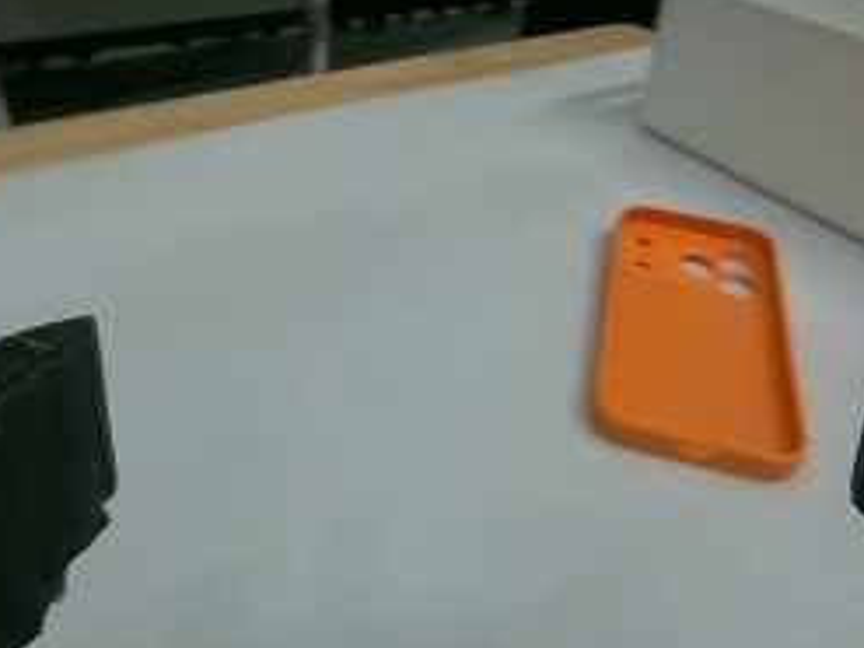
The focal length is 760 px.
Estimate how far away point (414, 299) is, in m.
0.32
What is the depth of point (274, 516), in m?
0.23
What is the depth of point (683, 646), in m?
0.21
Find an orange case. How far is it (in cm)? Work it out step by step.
Pixel: (697, 380)
Edge pixels: (604, 330), (792, 353)
Size in pixels = sqrt((792 - 604)^2 + (353 - 330)^2) = 189 px
Actual size ≈ 7.6 cm
Distance from the camera = focal length * actual size / size in pixels = 760 * 7.6 / 189 = 30.6 cm
